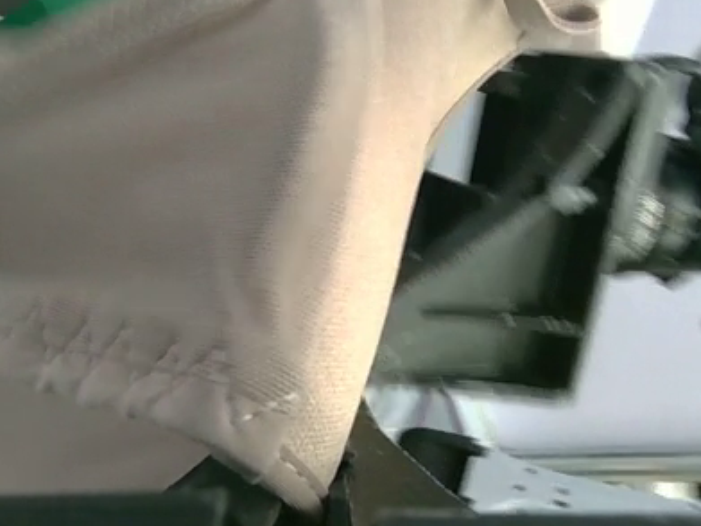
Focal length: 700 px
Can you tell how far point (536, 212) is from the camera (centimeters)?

The depth is 19.8 centimeters.

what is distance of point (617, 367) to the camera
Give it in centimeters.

I'd estimate 79.0 centimeters.

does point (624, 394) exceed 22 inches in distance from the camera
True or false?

True.

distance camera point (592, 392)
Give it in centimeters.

That's 81.6 centimeters.

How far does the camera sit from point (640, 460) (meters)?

About 0.794 meters from the camera.

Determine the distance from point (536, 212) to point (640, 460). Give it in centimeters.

About 70.1 centimeters, straight-line.

